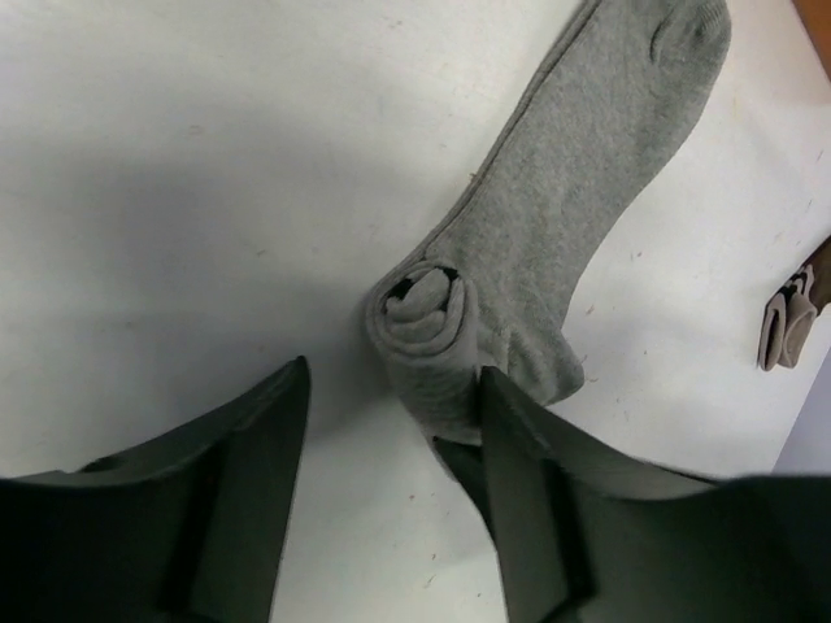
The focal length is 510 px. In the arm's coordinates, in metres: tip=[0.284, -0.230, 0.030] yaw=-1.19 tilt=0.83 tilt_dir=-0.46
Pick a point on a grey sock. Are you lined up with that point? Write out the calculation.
Grey sock: pixel (616, 96)
Where the gripper would land, going straight down: (393, 375)
Gap right in the picture ≈ 0.119 m
Gap up in the picture ≈ 0.080 m
Picture right, in the arm's axes = (cos(yaw), sin(yaw)) = (cos(-1.19), sin(-1.19)) = (0.372, -0.928)
Picture up, in the arm's axes = (-sin(yaw), cos(yaw)) = (0.928, 0.372)
Move = gap right × picture right + gap up × picture up = 0.119 × (0.372, -0.928) + 0.080 × (0.928, 0.372) = (0.119, -0.081) m
Target = tip + move = (0.284, -0.230) + (0.119, -0.081) = (0.403, -0.311) m
Distance to move = √(0.119² + (-0.081)²) = 0.144 m
Lined up (within 0.02 m)? 0.144 ≥ 0.02, so no
